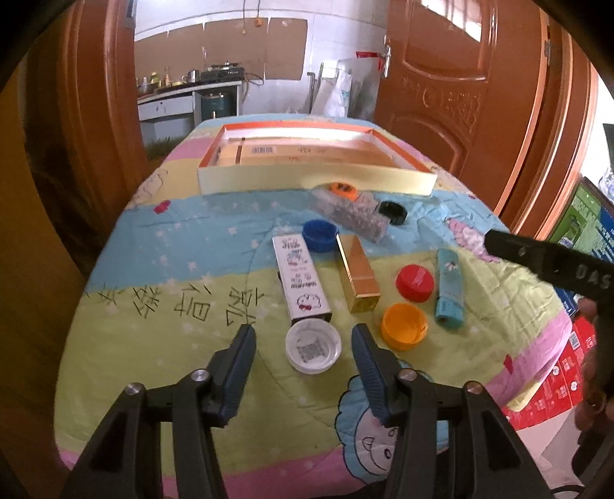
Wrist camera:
What's the actual width across the white bottle cap? Report lengths in mm.
about 31mm
Would you say the white carton is wider than 40mm?
no
Based on this photo, what's the distance between the white bottle cap seen at column 312, row 342 and the gold box seen at column 361, row 290? Report lengths in mm.
about 44mm
